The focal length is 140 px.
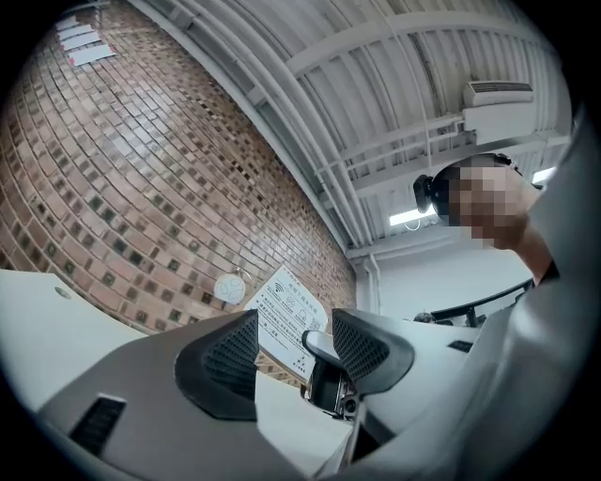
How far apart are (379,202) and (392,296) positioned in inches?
71.65

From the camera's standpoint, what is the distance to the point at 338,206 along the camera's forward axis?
6.516 feet

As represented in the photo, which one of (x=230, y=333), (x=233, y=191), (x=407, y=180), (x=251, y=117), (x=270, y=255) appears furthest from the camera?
(x=407, y=180)

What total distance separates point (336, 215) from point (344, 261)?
2.800ft

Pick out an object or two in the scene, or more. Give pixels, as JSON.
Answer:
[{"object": "card stand", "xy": [287, 316]}]

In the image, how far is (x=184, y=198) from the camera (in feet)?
1.800

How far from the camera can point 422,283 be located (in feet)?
6.944

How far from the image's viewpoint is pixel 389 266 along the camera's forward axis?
266.3 centimetres

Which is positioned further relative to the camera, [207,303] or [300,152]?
[300,152]

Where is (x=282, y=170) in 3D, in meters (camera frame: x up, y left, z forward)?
(0.677, 0.143, 1.354)

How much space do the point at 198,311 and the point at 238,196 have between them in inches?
26.19

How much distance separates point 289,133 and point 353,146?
2.818 feet

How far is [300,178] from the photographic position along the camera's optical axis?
1665 mm

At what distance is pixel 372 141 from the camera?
1.384m

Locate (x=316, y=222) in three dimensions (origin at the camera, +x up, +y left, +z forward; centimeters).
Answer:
(19.3, -26.5, 179.7)

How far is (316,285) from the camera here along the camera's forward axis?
1.438 metres

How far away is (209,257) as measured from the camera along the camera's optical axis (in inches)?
23.95

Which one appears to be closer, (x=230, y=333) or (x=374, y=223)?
(x=230, y=333)
